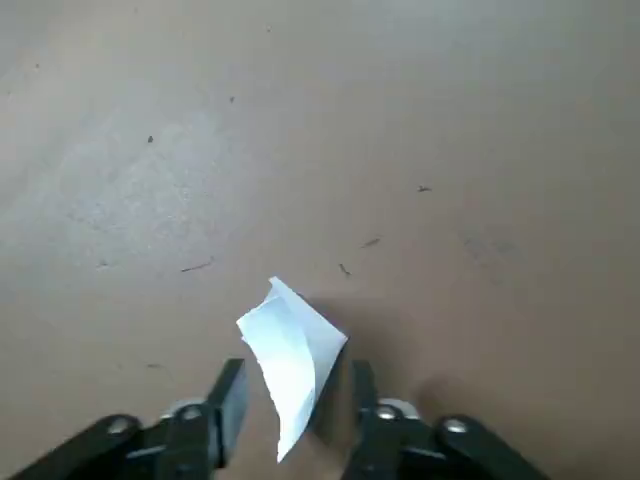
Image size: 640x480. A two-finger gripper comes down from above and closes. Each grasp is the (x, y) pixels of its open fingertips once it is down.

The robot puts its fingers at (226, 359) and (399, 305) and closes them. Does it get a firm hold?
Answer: No

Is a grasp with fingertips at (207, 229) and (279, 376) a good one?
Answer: No

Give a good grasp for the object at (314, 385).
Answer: [[260, 270], [346, 433]]

